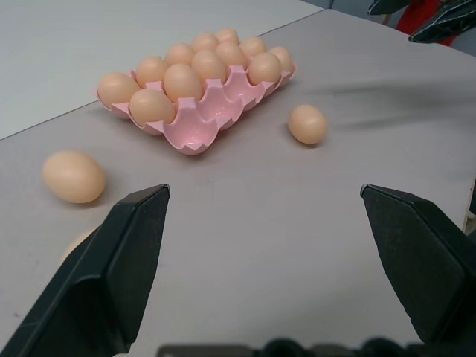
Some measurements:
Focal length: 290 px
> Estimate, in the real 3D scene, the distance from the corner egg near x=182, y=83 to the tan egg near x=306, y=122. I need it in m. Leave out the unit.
0.132
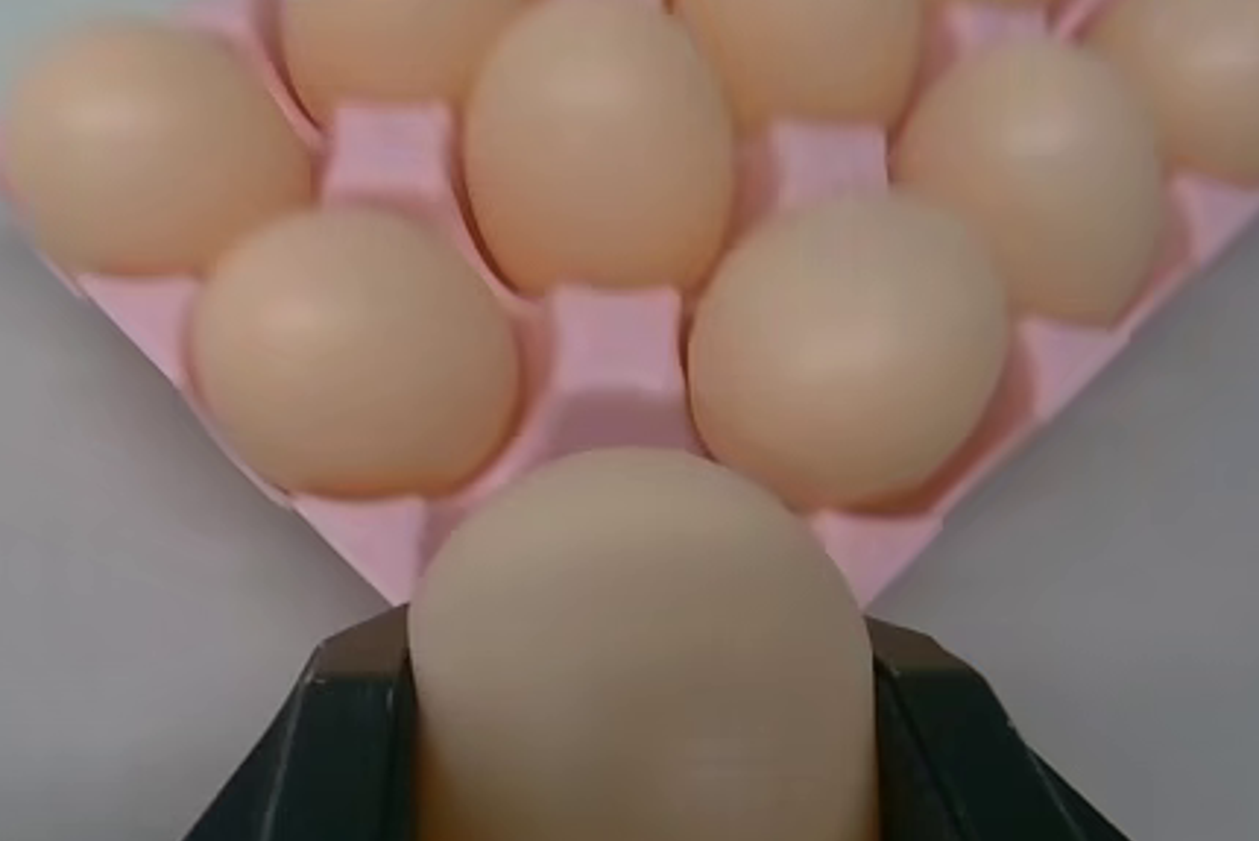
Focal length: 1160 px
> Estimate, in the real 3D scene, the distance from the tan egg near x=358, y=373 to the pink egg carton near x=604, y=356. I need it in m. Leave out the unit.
0.033
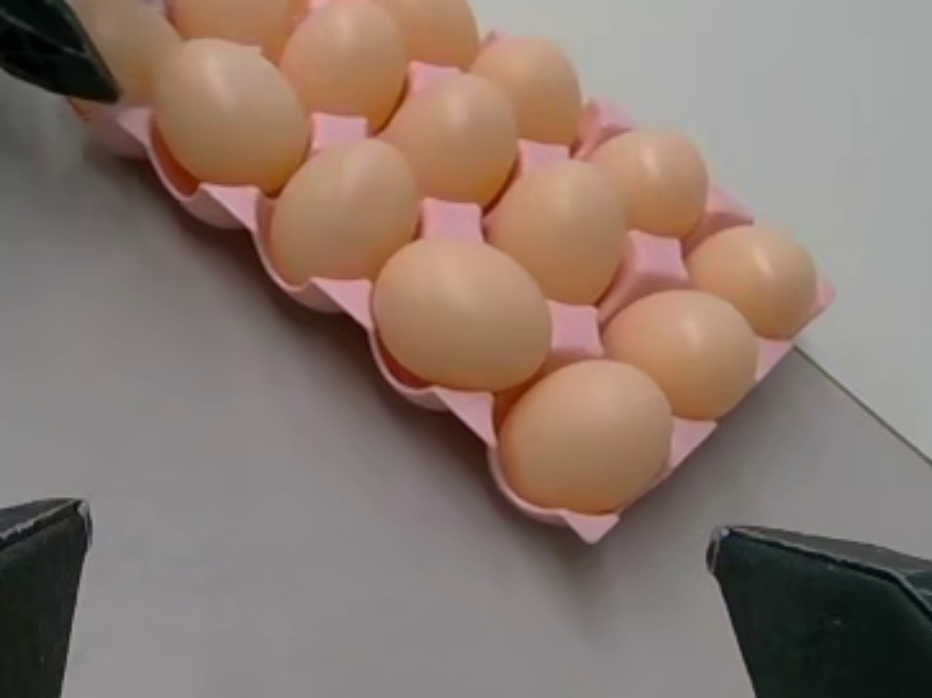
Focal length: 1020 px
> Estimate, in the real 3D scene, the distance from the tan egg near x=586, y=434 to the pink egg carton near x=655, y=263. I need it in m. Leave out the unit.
0.073
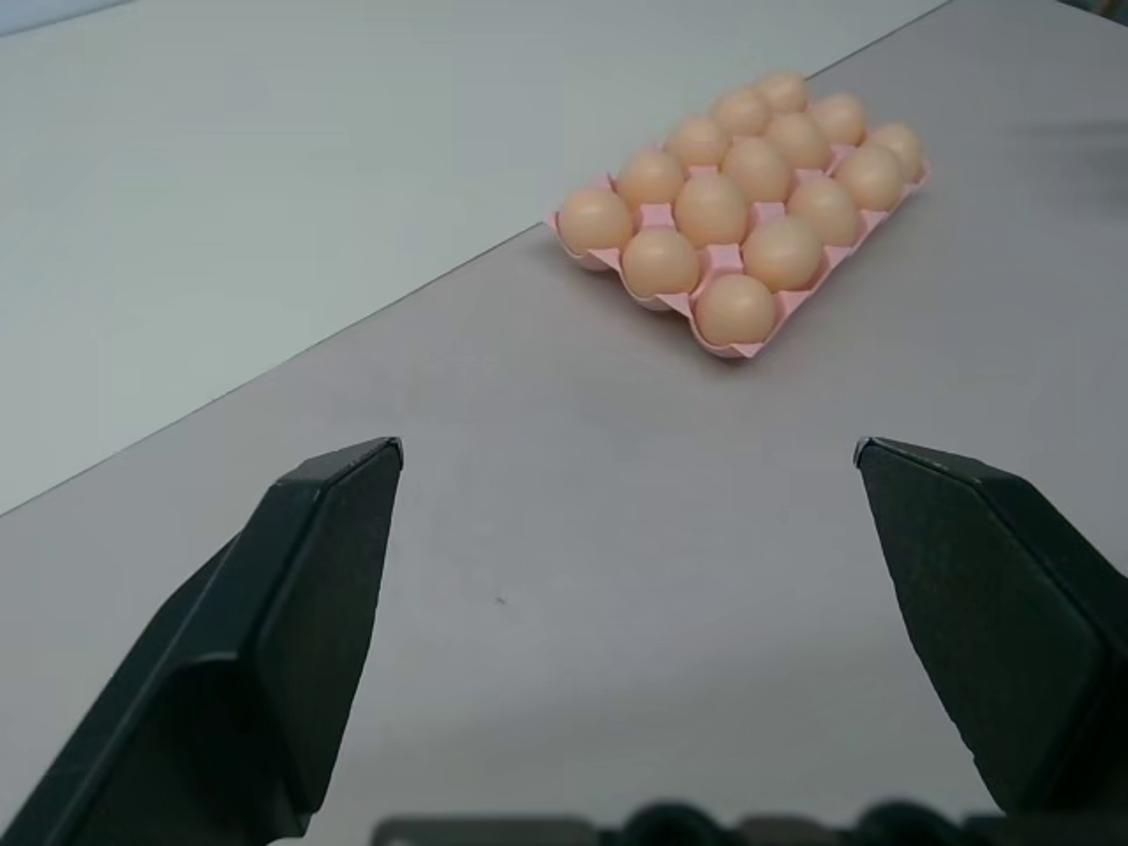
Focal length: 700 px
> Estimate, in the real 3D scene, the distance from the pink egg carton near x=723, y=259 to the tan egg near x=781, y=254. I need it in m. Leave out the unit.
0.029
